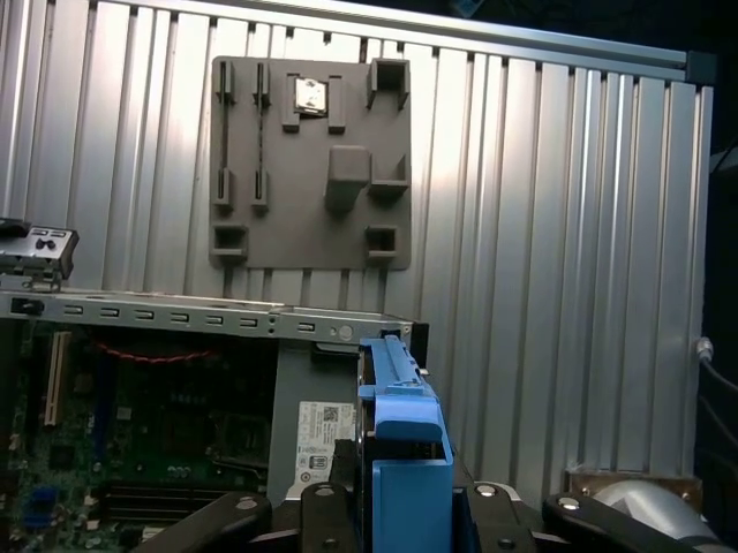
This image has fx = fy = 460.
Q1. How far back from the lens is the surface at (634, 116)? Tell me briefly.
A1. Around 20.7 inches.

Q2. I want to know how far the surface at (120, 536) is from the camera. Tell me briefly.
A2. It's about 16.8 inches away.

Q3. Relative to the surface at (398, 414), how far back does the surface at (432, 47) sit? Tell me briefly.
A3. Close to 15.4 inches.

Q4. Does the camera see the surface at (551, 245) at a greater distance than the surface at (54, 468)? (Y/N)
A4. Y

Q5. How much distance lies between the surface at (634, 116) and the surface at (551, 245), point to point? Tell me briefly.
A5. approx 7.3 inches

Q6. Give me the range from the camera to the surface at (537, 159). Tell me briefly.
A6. Maybe 20.2 inches.

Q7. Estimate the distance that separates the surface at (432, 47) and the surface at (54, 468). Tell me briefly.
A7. ~22.7 inches

